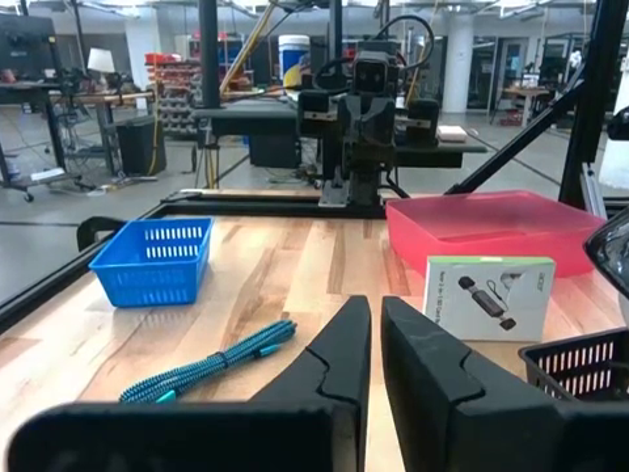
**Need the left-right offset of the box seen at x=488, y=290 wrt the fingertips. Use m. Return JSON. Positive means right.**
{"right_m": 0.146}

**How far ahead, along the approach direction, is the box seen at x=488, y=290 from the gripper fingers (m)? Return JSON.**
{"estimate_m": 0.300}

